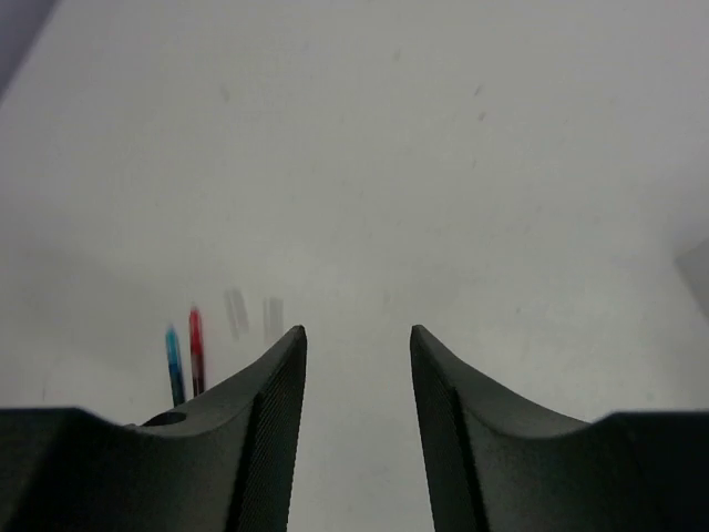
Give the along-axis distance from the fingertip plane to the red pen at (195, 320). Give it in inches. 5.4 in.
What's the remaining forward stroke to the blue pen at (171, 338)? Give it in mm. 125 mm.
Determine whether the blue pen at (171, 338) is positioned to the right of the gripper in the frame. No.
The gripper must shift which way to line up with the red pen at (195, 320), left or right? Left.
